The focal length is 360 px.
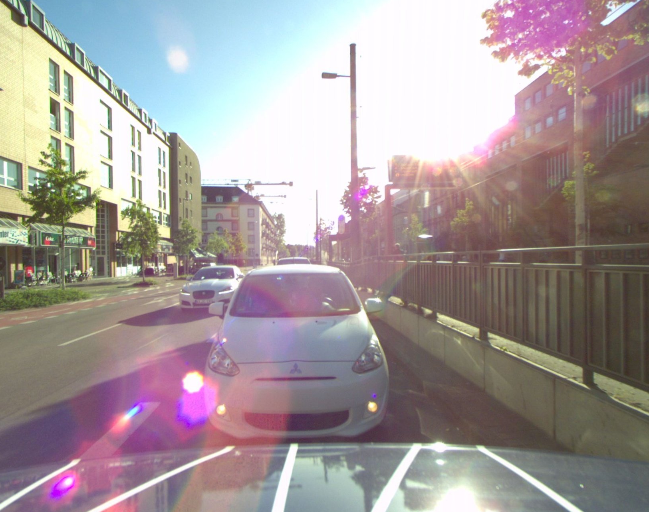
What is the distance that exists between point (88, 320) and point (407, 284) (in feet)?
33.0

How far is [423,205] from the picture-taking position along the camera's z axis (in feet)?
262

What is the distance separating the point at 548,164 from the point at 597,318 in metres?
48.0

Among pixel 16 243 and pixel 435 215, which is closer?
pixel 16 243

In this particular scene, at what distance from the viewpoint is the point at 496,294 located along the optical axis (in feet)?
12.6

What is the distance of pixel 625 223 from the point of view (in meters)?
32.1

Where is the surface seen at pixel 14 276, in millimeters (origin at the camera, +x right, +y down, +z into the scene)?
(-19732, 1282, 21428)

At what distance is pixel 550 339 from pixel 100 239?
124ft

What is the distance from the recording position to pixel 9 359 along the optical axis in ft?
20.7

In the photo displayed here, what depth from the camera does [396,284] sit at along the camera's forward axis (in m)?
7.42

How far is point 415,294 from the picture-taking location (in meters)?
6.27

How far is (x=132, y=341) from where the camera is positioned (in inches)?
301

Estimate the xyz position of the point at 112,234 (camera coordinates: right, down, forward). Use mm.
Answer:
(-20935, -2081, 33937)

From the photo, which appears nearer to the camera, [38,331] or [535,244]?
[38,331]

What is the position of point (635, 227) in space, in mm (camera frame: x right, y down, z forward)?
(24397, -2189, 31176)

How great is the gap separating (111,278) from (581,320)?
38167 mm

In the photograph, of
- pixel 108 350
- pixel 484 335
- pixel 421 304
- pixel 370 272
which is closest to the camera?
pixel 484 335

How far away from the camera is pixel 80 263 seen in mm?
28903

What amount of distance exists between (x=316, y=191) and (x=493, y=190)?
26648mm

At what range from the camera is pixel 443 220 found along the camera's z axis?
68859 mm

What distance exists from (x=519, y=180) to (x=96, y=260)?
4780cm

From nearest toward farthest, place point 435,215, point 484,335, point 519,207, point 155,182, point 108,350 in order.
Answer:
point 484,335
point 108,350
point 155,182
point 519,207
point 435,215

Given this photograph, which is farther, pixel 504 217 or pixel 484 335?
pixel 504 217
